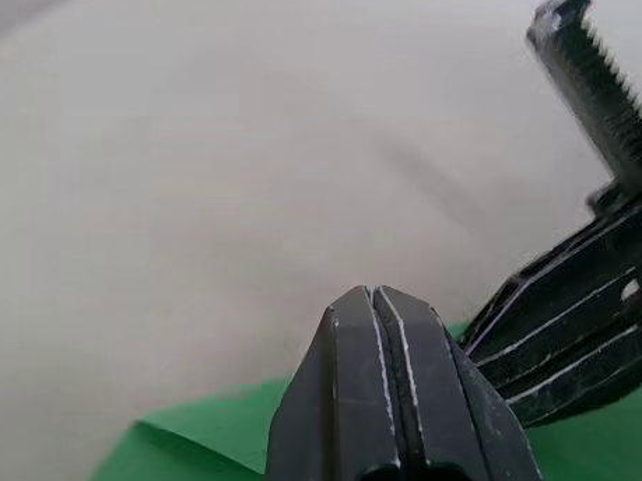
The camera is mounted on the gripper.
[request] From the camera's point of view, is the surface at (575, 376) or the surface at (371, 169) farther away? Use a full sentence.
[reply] Of the surface at (371, 169) and the surface at (575, 376), the one with the larger depth is the surface at (371, 169).
[request] From the camera's point of view, is the surface at (511, 355) or the surface at (341, 382) farther away? Use a full sentence.
[reply] Of the surface at (341, 382) and the surface at (511, 355), the one with the larger depth is the surface at (511, 355).
[request] What is the distance between the camera and the surface at (504, 406) (centimetres)? Use a full sentence.
[reply] The range from the camera to the surface at (504, 406) is 6.5 centimetres.
[request] Please tell me the depth of the surface at (409, 404) as seen from the camera. Give it in centimetres. Use a full sentence.
[reply] The distance between the camera and the surface at (409, 404) comes out to 6.2 centimetres.
[request] Checking: how far is the surface at (430, 364) from my camera right now (centimetres)? Use a full sentence.
[reply] The surface at (430, 364) is at a depth of 6.7 centimetres.
